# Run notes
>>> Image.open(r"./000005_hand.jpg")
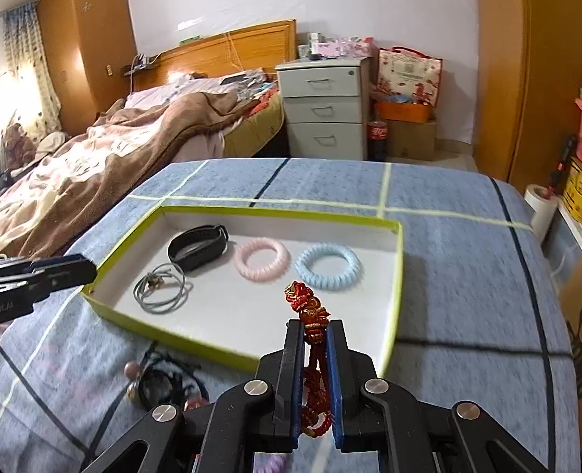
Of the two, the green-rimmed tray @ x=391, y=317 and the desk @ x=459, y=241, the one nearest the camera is the green-rimmed tray.
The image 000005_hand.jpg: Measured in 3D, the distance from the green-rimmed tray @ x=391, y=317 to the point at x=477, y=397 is 8 cm.
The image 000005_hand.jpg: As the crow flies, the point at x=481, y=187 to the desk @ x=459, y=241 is 13 cm.
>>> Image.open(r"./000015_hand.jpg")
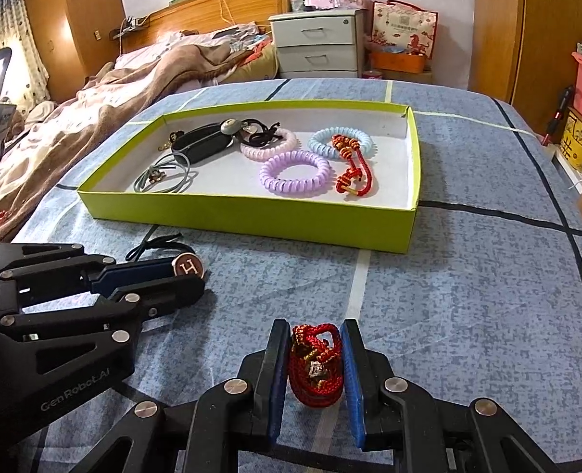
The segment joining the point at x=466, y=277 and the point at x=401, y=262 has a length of 4 cm.
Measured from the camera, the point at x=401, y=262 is 16 cm away.
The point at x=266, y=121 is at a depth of 29 cm.
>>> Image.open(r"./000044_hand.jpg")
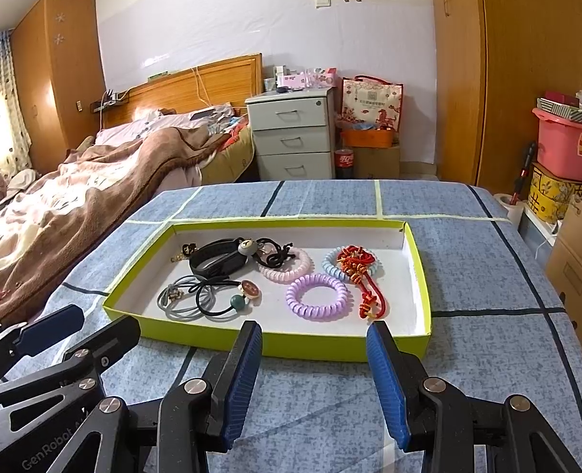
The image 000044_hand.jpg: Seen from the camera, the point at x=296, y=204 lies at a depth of 42 cm.
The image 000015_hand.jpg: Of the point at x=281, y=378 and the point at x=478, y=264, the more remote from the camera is the point at x=478, y=264.
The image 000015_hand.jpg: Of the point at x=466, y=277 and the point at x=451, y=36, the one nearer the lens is the point at x=466, y=277.
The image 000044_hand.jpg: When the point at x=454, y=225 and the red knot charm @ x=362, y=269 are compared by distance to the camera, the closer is the red knot charm @ x=362, y=269.
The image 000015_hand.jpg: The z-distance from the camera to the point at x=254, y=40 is 134 cm.
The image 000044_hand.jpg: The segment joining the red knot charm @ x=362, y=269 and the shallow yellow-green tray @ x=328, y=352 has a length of 9 cm.
